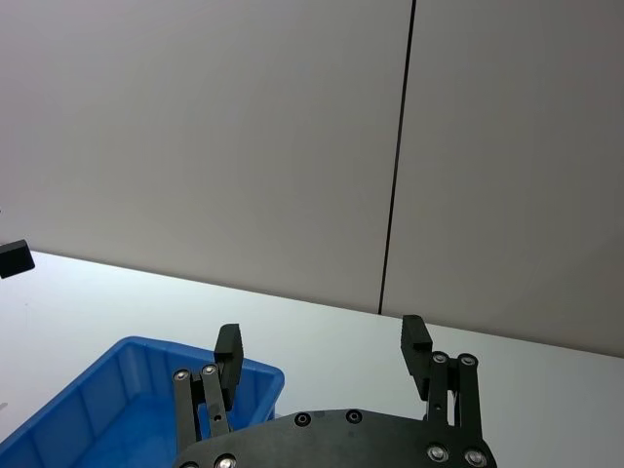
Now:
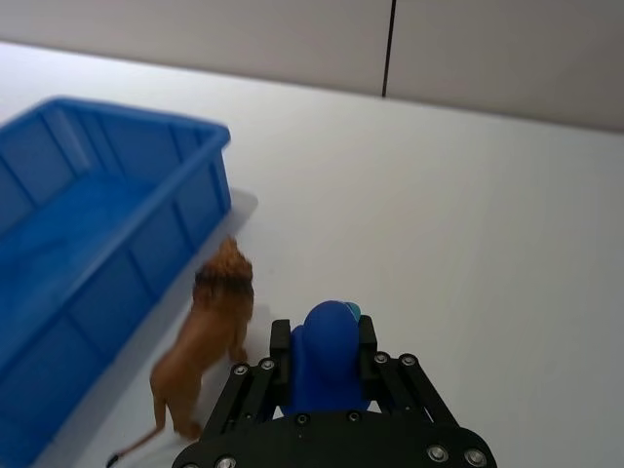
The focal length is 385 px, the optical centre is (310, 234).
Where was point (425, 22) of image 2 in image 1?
[410, 264]
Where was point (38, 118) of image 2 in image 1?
[113, 357]
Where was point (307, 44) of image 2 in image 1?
[316, 272]
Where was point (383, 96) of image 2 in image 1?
[379, 312]
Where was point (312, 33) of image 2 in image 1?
[321, 265]
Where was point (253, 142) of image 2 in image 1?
[279, 361]
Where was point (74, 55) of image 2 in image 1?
[106, 266]
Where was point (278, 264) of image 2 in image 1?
out of view
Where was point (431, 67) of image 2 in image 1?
[416, 293]
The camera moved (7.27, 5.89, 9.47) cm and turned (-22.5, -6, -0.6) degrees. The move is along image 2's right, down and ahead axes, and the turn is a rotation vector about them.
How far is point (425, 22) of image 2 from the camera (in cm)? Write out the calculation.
Match in image 1: (410, 264)
Lens distortion: small
With the camera's turn undone = (410, 264) rotated by (22.5, 6, 0.6) degrees = (462, 108)
Shift in y = 108 − 22 = 86 px
Pixels from centre = 108 − 234 = -126 px
Depth = (focal length × move down − pixels from centre × move ahead) ÷ shift = (385 × 5.89 − (-126) × 9.47) ÷ 86 = (2267.65 − (-1193.22)) ÷ 86 = 3460.87 ÷ 86 = 40.2 cm
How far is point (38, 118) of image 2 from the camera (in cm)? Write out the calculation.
Match in image 1: (113, 357)
Lens distortion: small
With the camera's turn undone = (113, 357) rotated by (22.5, 6, 0.6) degrees = (168, 198)
Shift in x = 168 − 38 = 130 px
Pixels from centre = 168 − 310 = -142 px
Depth = (focal length × move right − pixels from centre × move ahead) ÷ shift = (385 × 7.27 − (-142) × 9.47) ÷ 130 = (2798.95 − (-1344.74)) ÷ 130 = 4143.69 ÷ 130 = 31.9 cm
